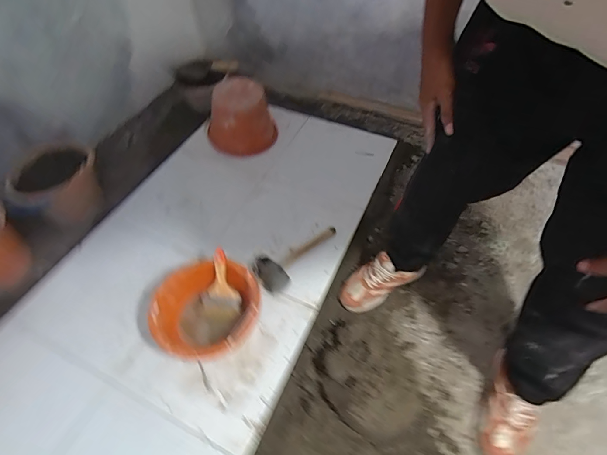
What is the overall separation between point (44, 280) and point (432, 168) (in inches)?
44.16

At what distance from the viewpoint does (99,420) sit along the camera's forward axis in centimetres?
82.9

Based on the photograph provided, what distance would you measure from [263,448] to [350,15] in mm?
1563

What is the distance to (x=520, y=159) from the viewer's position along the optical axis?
1.963ft

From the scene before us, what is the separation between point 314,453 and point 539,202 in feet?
3.759

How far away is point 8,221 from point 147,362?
608 millimetres

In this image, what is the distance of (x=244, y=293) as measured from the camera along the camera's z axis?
35.53 inches

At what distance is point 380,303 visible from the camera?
1.019 meters

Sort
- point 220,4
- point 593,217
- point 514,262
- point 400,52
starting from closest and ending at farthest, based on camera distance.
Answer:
point 593,217 → point 514,262 → point 400,52 → point 220,4

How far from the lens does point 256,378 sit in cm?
86.5

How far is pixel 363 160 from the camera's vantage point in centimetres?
135.3

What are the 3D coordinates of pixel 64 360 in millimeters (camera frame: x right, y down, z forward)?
(-633, 354, 905)

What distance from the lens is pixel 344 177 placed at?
4.230 feet

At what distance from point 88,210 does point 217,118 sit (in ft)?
1.996

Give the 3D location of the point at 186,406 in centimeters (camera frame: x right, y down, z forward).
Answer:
(-28.1, 43.2, 82.2)

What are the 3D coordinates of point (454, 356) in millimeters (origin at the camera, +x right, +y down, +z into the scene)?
(411, 350, 928)

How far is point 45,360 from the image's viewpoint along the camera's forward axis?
2.944ft

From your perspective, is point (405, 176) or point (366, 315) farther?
point (405, 176)

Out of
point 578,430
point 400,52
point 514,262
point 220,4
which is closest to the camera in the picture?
point 578,430

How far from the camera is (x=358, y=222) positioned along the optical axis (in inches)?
46.12

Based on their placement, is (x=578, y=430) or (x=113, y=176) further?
(x=113, y=176)

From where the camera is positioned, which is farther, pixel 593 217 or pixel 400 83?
pixel 400 83

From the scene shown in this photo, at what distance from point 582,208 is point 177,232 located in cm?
103.8
